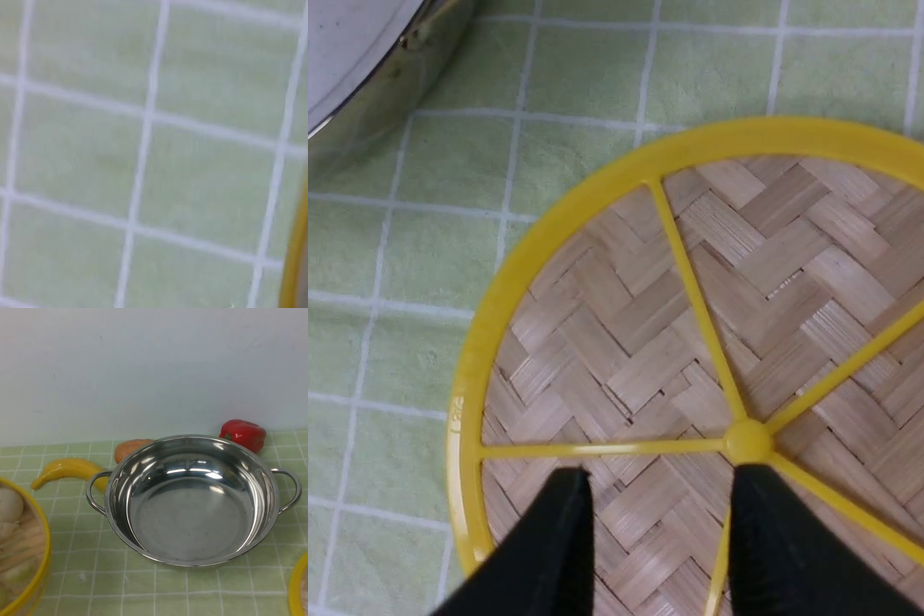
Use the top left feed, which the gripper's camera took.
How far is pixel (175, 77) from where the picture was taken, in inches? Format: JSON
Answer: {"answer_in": 11.4}
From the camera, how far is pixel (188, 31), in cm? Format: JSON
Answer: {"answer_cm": 28.7}
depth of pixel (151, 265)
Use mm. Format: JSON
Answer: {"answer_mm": 305}
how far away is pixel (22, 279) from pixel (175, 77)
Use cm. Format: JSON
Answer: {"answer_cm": 9.3}
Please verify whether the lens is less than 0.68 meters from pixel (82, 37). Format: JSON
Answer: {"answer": true}
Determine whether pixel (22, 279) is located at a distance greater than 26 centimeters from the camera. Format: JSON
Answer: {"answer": true}
